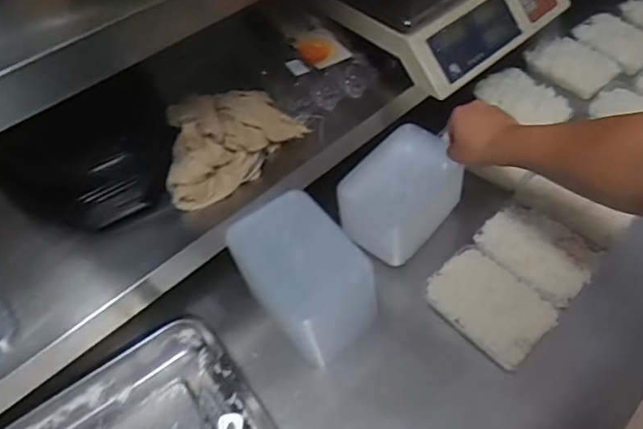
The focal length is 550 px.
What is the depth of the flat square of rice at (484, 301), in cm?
72.7
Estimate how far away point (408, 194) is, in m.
0.733
